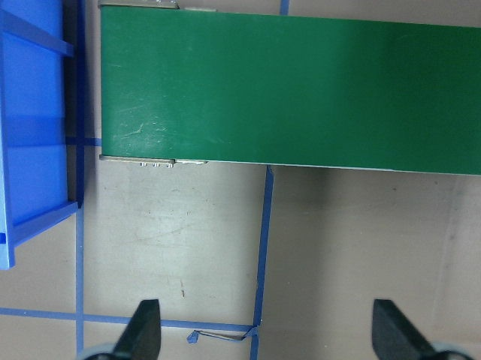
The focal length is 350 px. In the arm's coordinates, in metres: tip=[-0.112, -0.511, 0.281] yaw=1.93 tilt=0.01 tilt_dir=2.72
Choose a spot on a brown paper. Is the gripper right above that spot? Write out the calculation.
Brown paper: at (337, 240)
Going straight down, the gripper lands at: (252, 202)
Gap right in the image ≈ 0.111 m
Gap up in the image ≈ -0.052 m
Image right, in the arm's axes = (cos(yaw), sin(yaw)) = (cos(1.93), sin(1.93)) = (-0.352, 0.936)
Image up, in the arm's axes = (-sin(yaw), cos(yaw)) = (-0.936, -0.352)
Move = gap right × image right + gap up × image up = 0.111 × (-0.352, 0.936) + (-0.052) × (-0.936, -0.352) = (0.010, 0.122) m
Target = tip + move = (-0.112, -0.511) + (0.010, 0.122) = (-0.102, -0.389) m
Distance to move = √(0.010² + 0.122²) = 0.122 m
Lined up (within 0.02 m)? 0.122 ≥ 0.02, so no
